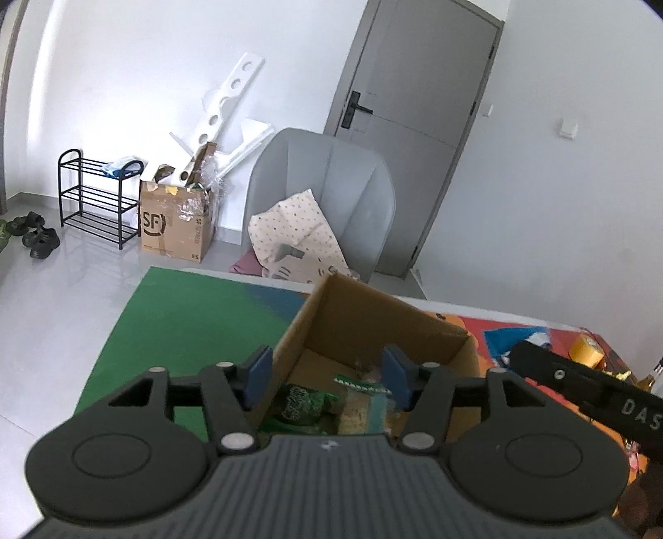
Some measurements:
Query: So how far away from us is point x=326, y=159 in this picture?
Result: approx. 95.7 cm
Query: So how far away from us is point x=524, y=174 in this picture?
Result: approx. 119.5 cm
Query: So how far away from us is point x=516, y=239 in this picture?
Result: approx. 122.0 cm
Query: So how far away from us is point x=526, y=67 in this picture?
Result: approx. 112.6 cm
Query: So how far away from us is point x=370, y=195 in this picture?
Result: approx. 96.6 cm
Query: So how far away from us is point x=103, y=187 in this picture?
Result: approx. 155.5 cm
